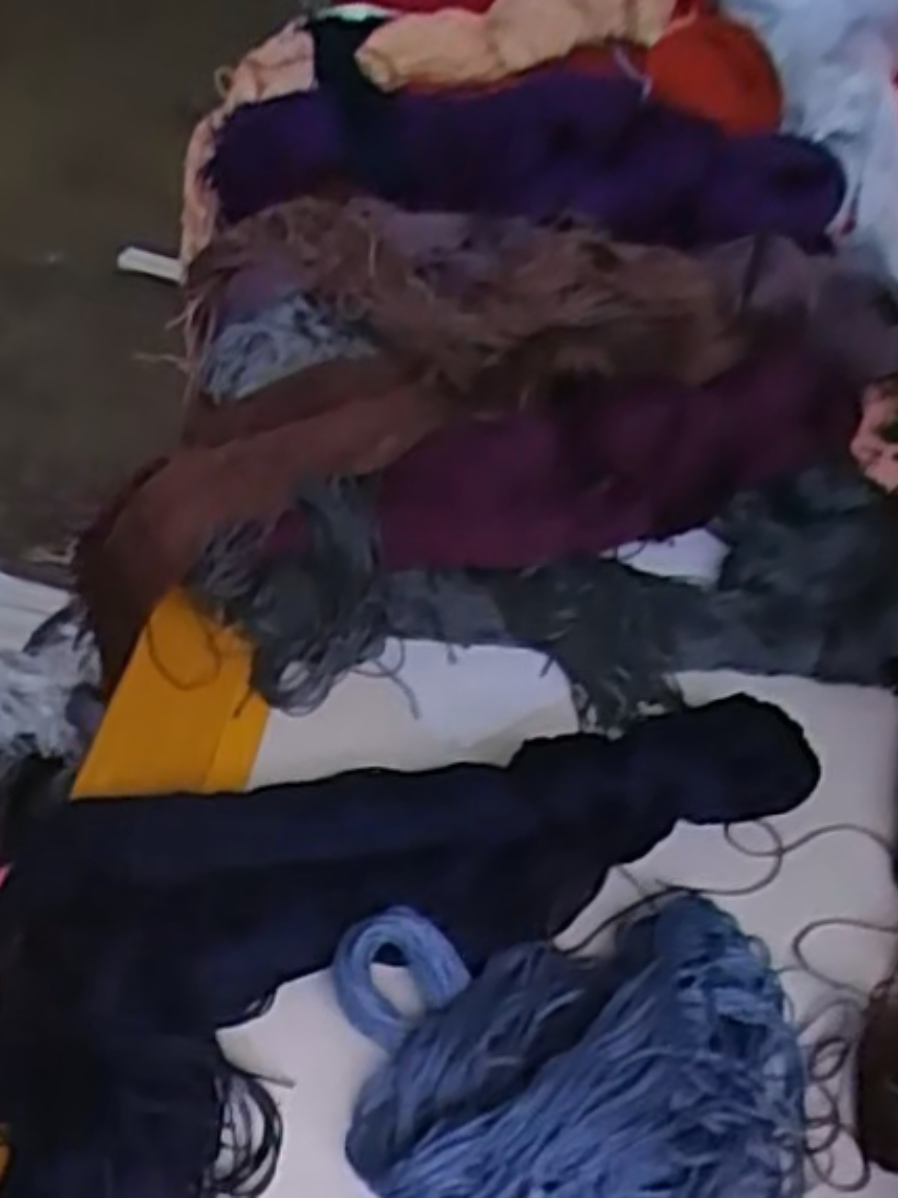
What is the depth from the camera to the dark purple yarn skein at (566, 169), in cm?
71.3
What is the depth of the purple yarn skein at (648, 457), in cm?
57.9
